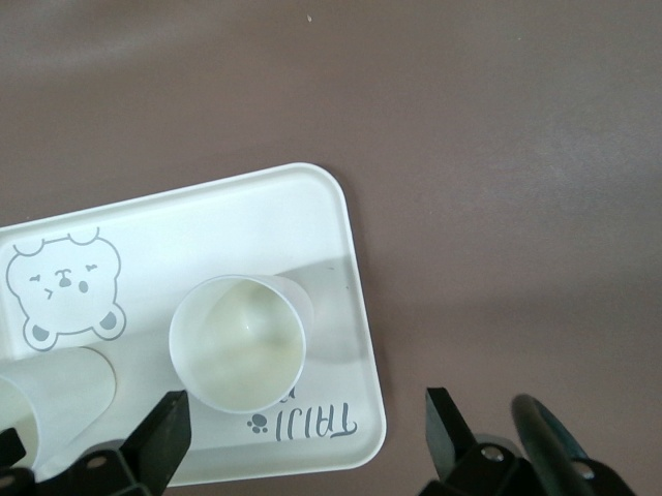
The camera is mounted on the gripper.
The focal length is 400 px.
### Report the depth value at point <602, 130>. Answer in a sentence.
The range from the camera to point <602, 130> is 26.1 cm.

### How far does the camera sit from point <351, 390>? Answer in a sentence.
The distance between the lens and point <351, 390> is 29.0 cm.

### how far is point <554, 333> from point <602, 130> in real life
Answer in a sentence.
Point <554, 333> lies at a distance from point <602, 130> of about 13.8 cm.

### farther from camera: point <73, 285> or point <554, 333>? Answer in a sentence.
Between point <73, 285> and point <554, 333>, the object deeper in the scene is point <73, 285>.

### Estimate the real-world distance between point <222, 460> and point <2, 132>. Answer in a sentence.
The real-world distance between point <222, 460> and point <2, 132> is approximately 31.7 cm.

